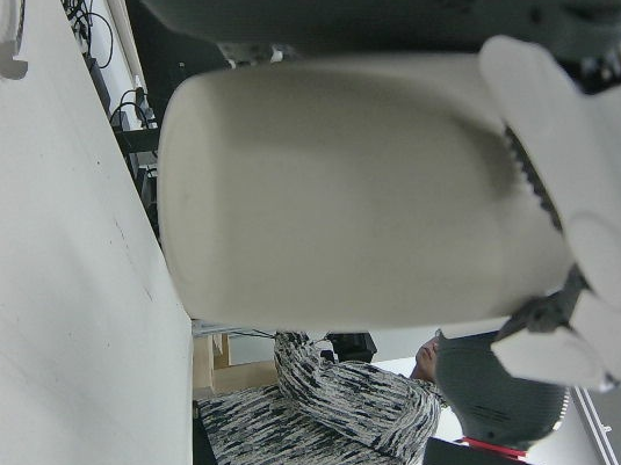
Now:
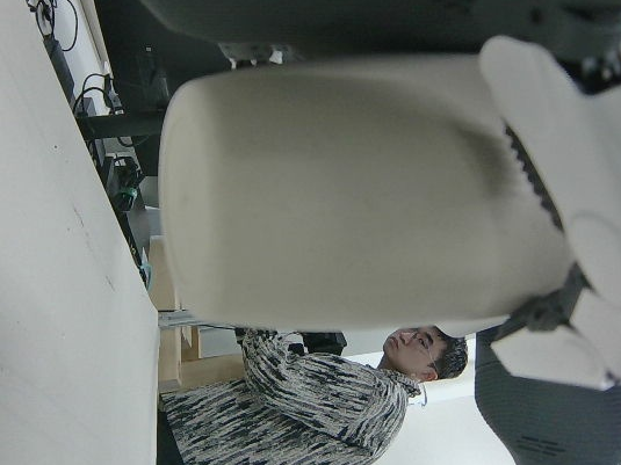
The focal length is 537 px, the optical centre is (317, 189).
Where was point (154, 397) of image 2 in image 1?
[190, 402]
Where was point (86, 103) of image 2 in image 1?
[121, 117]
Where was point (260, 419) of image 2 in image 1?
[294, 425]
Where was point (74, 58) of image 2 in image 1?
[110, 74]
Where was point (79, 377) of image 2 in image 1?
[123, 386]
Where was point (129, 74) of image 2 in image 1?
[162, 89]
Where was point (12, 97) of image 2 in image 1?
[60, 118]
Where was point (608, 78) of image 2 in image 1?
on the gripper
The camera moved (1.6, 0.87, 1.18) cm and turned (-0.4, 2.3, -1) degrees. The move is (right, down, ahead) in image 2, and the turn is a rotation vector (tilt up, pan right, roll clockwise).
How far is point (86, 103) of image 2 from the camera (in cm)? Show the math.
Match in image 1: (121, 117)
Lens distortion: small
Without the rotation = (121, 117) rotated by (0.4, -2.3, 1) degrees = (97, 108)
Disparity in x = 97 - 86 = 11 px
Pixels from centre = 97 - 317 = -220 px
Depth = (focal length × move right - pixels from centre × move ahead) / disparity = (537 × 1.6 - (-220) × 1.18) / 11 = (859.2 - (-259.6)) / 11 = 1118.8 / 11 = 101.7 cm
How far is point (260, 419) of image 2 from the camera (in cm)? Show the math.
Match in image 1: (294, 425)
Lens distortion: small
Without the rotation = (294, 425) rotated by (0.4, -2.3, 1) degrees = (268, 421)
Disparity in x = 268 - 260 = 8 px, too small to triangulate
Estimated depth ≈ 125.6 cm
